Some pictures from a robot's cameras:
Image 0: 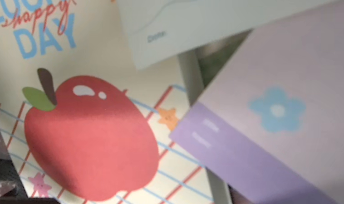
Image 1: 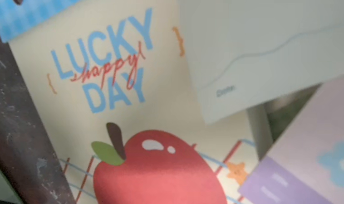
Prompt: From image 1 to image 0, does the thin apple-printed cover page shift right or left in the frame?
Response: left

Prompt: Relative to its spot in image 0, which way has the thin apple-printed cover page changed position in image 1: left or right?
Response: right

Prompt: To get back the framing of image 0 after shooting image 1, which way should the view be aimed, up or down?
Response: down

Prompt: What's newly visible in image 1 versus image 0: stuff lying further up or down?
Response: up

